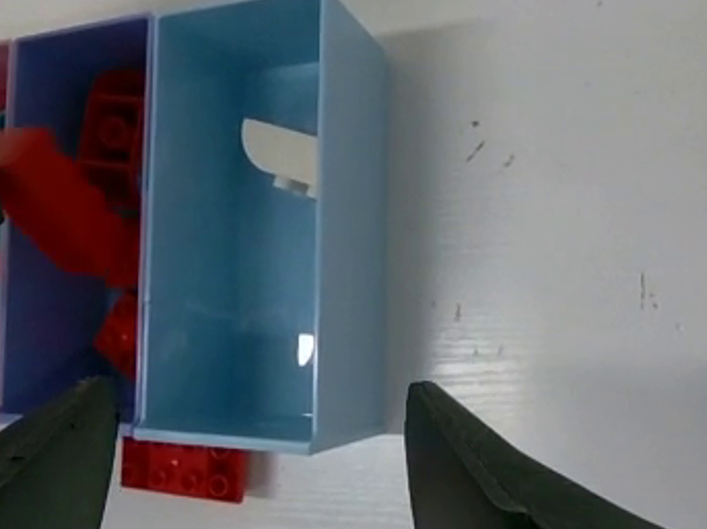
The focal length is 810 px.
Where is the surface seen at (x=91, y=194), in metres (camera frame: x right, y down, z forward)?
(-0.106, -0.028, 0.320)

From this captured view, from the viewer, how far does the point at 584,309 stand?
0.315m

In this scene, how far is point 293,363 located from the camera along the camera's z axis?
356 millimetres

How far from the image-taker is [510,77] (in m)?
0.337

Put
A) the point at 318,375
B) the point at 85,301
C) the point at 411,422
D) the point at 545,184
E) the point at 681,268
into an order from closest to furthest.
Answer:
the point at 411,422, the point at 318,375, the point at 681,268, the point at 545,184, the point at 85,301

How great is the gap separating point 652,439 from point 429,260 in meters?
0.109

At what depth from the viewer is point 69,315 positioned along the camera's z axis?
36.8cm

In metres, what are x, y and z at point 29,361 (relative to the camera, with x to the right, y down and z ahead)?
(-0.143, 0.043, 0.345)

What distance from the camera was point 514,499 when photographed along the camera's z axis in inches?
3.54

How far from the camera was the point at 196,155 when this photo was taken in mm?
341

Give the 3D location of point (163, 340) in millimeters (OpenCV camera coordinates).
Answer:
(-75, 30, 314)

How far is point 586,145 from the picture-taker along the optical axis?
0.322m

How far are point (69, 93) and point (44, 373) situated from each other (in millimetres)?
131

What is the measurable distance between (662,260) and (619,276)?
16 mm

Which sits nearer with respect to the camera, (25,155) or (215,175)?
(25,155)

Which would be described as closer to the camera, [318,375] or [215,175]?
[318,375]

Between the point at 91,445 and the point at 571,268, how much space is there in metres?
0.230

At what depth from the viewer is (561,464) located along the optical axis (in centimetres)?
31.2

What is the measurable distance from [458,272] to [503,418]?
6.1 centimetres

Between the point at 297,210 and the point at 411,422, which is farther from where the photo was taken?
the point at 297,210

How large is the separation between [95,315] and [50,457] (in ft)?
0.953

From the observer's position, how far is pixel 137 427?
0.297 meters

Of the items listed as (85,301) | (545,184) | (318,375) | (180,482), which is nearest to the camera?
(318,375)
